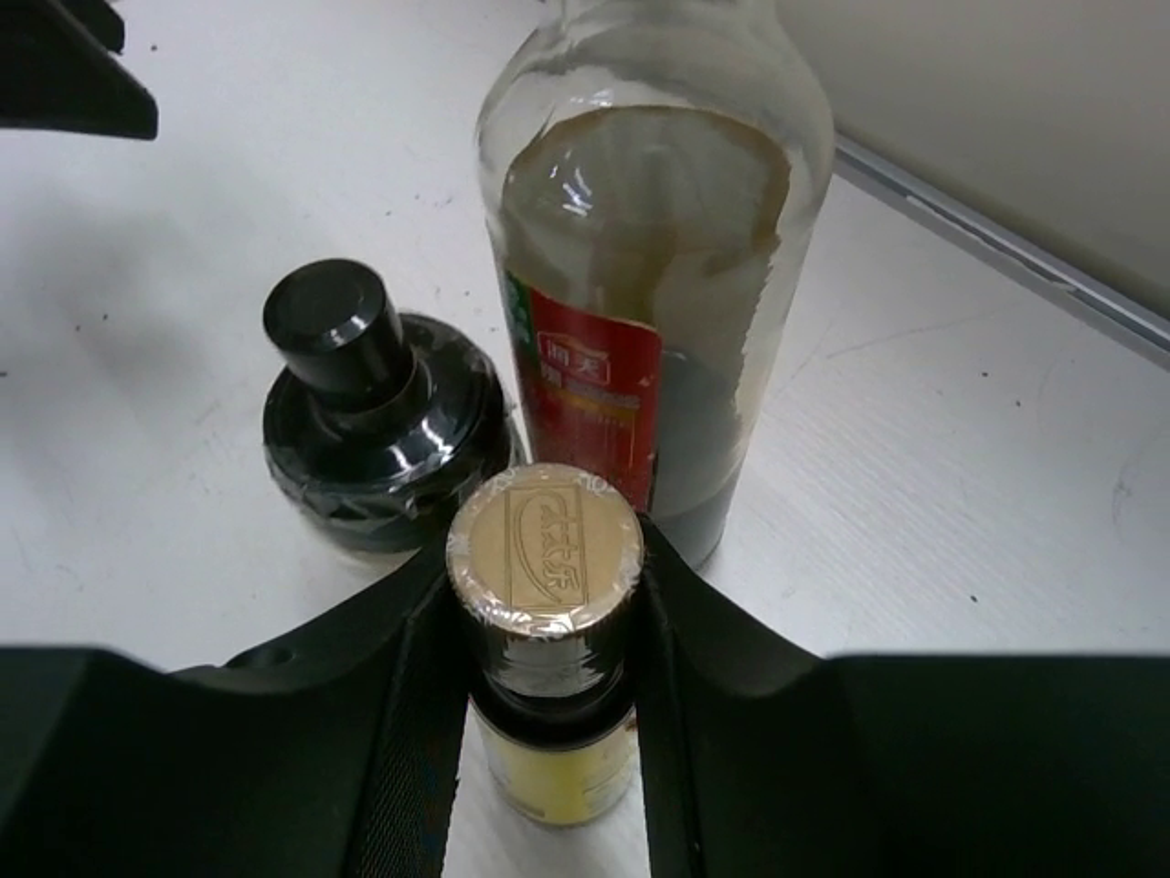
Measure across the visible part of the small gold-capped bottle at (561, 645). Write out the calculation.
Actual size ≈ 2.4 cm
Edges: (470, 645), (626, 645)
Size in pixels = 626 − 470 = 156 px
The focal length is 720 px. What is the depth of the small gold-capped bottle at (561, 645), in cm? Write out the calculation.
Depth = focal length × actual size ÷ size in pixels = 720 × 2.4 ÷ 156 = 11.1 cm
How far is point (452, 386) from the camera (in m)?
0.168
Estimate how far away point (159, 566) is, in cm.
26.8
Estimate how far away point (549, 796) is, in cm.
16.6
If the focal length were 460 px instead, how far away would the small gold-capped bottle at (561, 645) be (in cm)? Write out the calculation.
Depth = focal length × actual size ÷ size in pixels = 460 × 2.4 ÷ 156 = 7.1 cm
